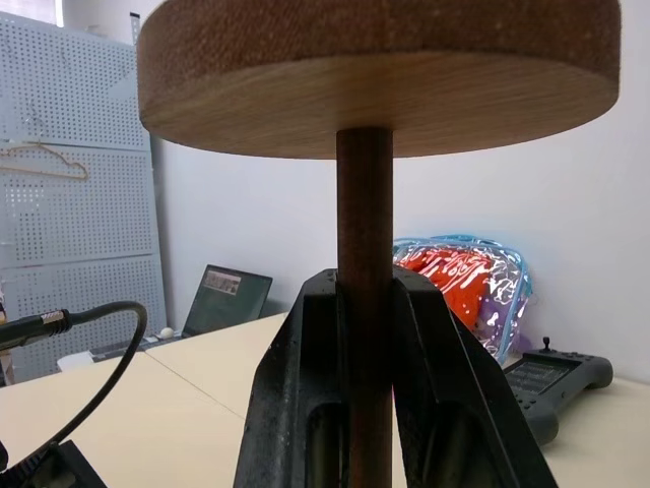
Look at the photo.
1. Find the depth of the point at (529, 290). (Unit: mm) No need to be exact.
558mm
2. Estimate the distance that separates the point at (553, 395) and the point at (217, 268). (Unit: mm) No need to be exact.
884mm
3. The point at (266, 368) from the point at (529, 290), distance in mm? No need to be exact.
578mm
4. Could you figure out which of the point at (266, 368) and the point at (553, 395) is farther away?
The point at (553, 395)
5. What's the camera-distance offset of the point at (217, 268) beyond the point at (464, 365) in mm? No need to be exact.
1049mm
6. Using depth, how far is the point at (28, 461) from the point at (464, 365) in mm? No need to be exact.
231mm
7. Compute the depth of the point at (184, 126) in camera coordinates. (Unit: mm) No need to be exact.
81mm
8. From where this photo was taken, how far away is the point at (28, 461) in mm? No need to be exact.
197mm
